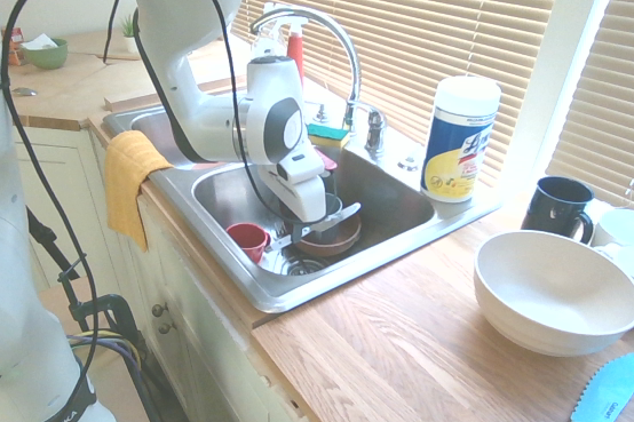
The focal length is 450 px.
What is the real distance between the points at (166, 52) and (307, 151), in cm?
28.5
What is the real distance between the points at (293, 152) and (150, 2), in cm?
33.2
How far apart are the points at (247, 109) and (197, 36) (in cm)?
15.1
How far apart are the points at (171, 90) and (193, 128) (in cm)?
6.6
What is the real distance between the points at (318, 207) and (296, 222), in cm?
11.1
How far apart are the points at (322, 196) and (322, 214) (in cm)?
3.3
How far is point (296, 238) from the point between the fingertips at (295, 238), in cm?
1.5
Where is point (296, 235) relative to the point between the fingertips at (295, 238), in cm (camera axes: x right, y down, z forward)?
0.2, -0.7, -2.2
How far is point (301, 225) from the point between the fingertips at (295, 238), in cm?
4.2
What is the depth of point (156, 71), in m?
0.566
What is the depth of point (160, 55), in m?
0.529
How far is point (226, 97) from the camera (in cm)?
65.2
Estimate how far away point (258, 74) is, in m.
0.647
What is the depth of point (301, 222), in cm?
84.5
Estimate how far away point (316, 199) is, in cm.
72.6
